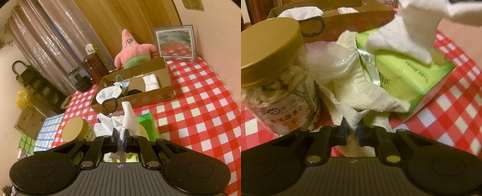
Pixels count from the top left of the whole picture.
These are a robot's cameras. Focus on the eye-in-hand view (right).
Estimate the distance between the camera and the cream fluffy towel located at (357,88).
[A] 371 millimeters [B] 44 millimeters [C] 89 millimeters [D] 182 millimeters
D
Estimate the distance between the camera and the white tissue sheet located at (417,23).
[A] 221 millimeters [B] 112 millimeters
B
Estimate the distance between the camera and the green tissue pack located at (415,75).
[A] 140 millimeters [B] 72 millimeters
A
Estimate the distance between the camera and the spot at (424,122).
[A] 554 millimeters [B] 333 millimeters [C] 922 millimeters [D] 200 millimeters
D
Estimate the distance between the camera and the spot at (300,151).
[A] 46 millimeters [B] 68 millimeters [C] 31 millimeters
B
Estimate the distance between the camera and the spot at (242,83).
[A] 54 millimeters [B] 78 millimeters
B
